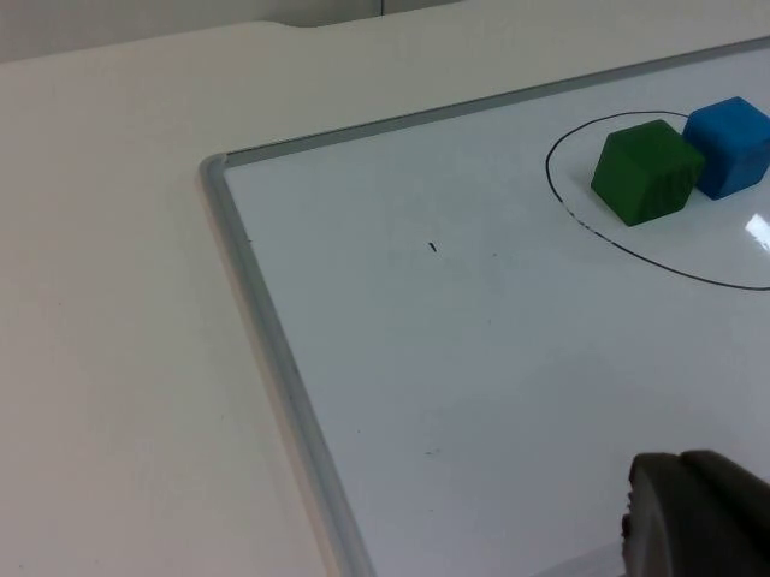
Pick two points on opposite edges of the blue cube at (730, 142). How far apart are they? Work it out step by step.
Actual size: about 6.7 cm
Endpoints: (719, 102), (743, 188)
Size in the image = sqrt((743 - 719)^2 + (188 - 102)^2) = 89 px
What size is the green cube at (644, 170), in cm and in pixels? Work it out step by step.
Actual size: about 7.7 cm
Endpoints: (609, 135), (681, 207)
Size in the image = sqrt((681 - 609)^2 + (207 - 135)^2) = 102 px
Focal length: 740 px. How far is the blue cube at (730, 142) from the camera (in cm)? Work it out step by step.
Distance from the camera = focal length * actual size / size in the image = 740 * 6.7 / 89 = 55.7 cm
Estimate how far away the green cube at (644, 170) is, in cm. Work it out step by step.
Distance from the camera = focal length * actual size / size in the image = 740 * 7.7 / 102 = 55.9 cm
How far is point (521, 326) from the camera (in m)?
0.482
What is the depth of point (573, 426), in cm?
43.4
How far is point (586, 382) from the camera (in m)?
0.454
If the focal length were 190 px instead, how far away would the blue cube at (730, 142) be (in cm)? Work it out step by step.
Distance from the camera = focal length * actual size / size in the image = 190 * 6.7 / 89 = 14.3 cm
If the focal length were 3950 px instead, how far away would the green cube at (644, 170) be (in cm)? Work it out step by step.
Distance from the camera = focal length * actual size / size in the image = 3950 * 7.7 / 102 = 298.2 cm
